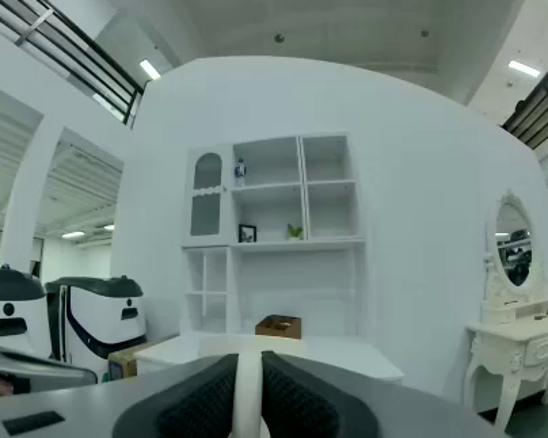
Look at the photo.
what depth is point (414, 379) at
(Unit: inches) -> It's roughly 34.7 inches from the lens.
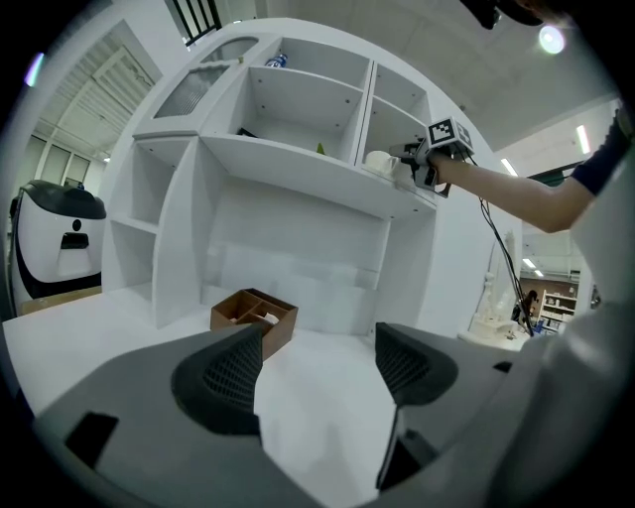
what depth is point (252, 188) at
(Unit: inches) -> It's roughly 20.8 inches from the lens.
